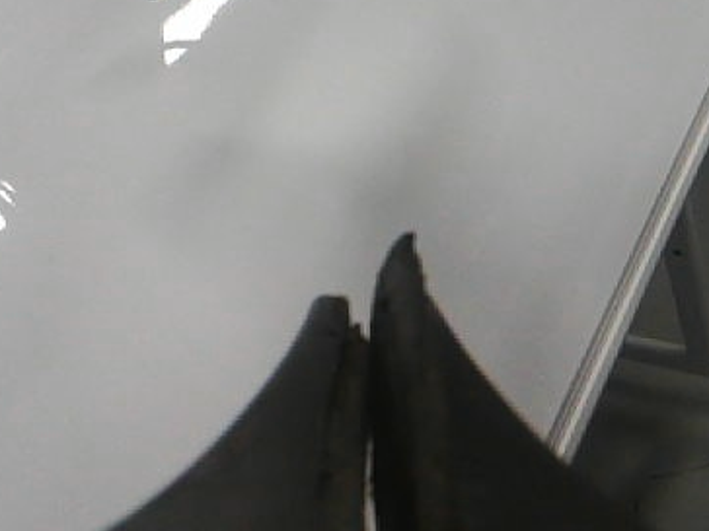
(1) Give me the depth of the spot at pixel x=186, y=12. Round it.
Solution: About 18 inches.
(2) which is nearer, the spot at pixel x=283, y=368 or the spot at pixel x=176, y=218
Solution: The spot at pixel x=283, y=368.
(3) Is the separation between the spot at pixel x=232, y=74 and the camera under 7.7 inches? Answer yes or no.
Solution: No.
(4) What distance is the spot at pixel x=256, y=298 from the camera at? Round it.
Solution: About 17 inches.
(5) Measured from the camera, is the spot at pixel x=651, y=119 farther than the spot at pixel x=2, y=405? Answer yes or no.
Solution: Yes.
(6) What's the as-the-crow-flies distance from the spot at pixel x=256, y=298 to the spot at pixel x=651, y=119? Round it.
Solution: About 11 inches.
